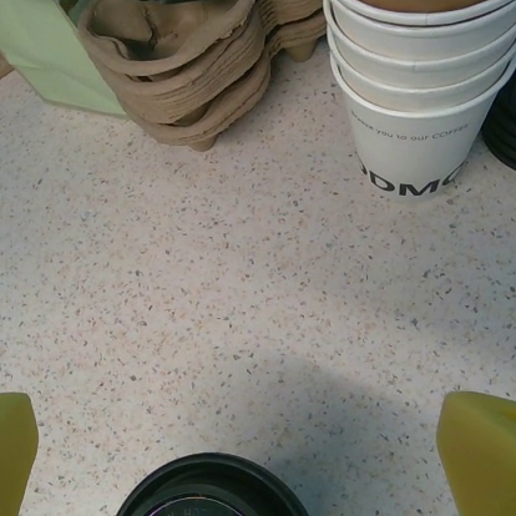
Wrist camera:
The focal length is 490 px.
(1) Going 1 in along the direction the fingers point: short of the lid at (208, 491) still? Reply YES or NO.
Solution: YES
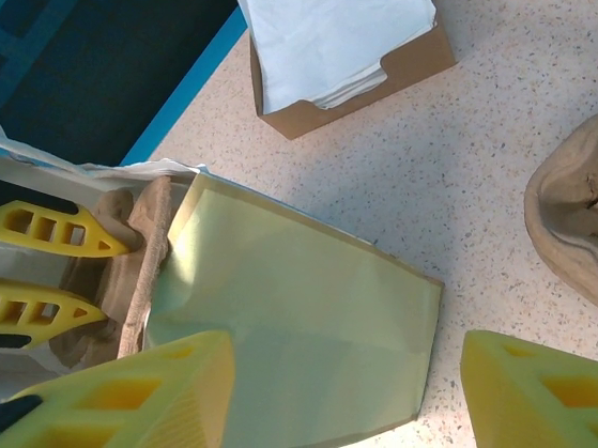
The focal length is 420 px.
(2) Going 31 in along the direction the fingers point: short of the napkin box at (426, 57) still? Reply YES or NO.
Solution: NO
